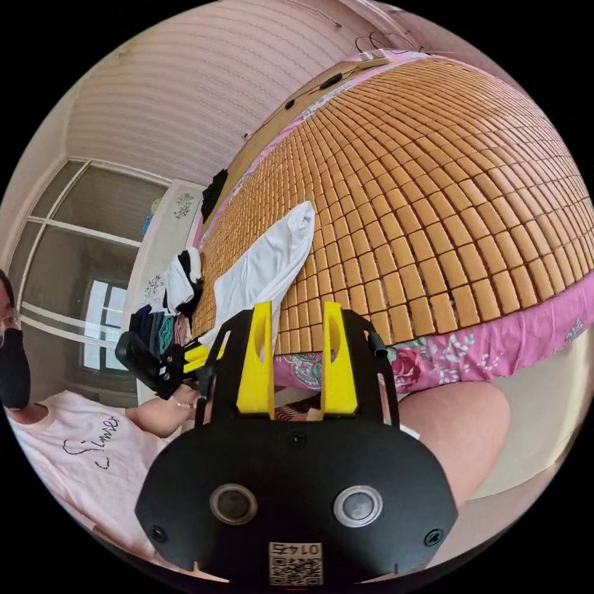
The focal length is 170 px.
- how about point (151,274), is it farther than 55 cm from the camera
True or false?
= True.
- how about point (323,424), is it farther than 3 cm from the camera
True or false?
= True.
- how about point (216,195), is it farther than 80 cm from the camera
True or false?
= True.
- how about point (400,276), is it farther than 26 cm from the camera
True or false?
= False.
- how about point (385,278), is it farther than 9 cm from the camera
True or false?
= True.
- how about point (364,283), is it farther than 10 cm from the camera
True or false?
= True.
